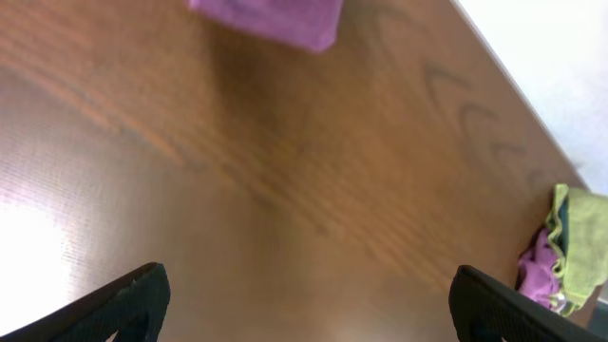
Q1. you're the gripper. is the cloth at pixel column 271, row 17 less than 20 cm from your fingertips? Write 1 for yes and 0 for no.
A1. 0

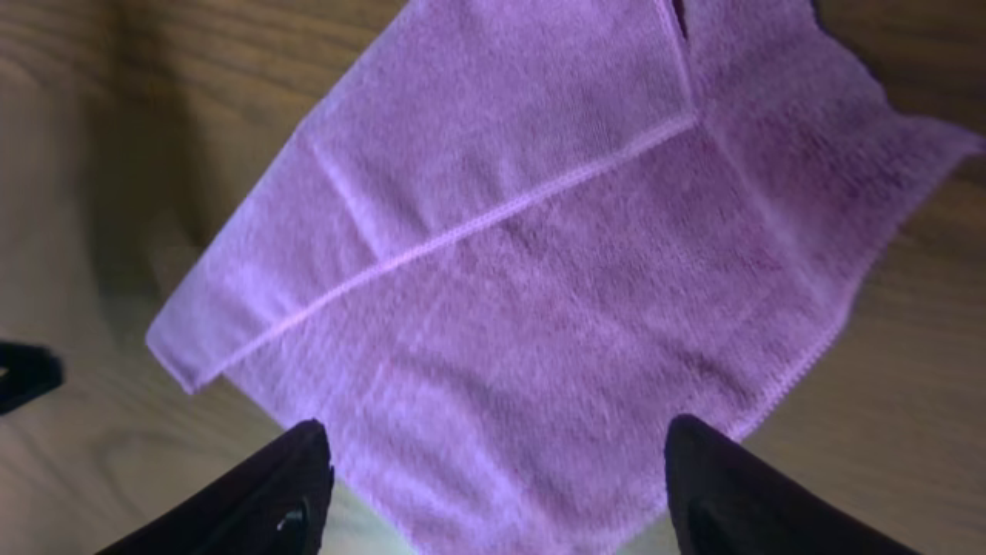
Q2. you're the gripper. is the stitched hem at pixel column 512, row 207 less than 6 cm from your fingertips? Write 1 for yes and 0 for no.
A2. 0

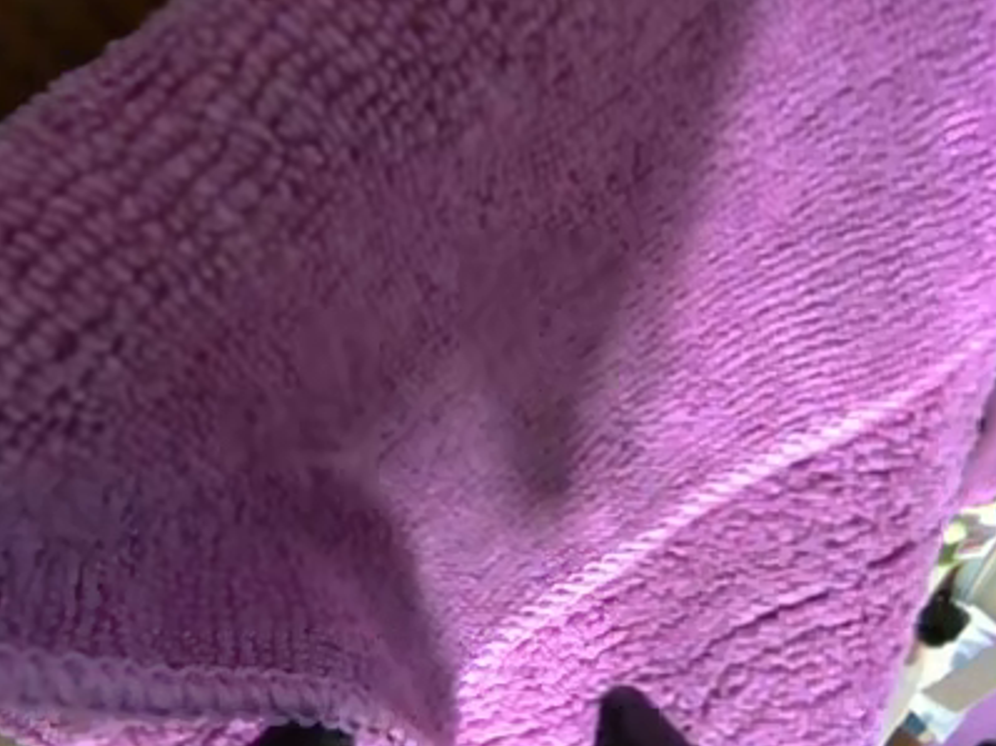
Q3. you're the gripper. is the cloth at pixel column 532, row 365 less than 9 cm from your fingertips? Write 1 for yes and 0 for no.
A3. 1

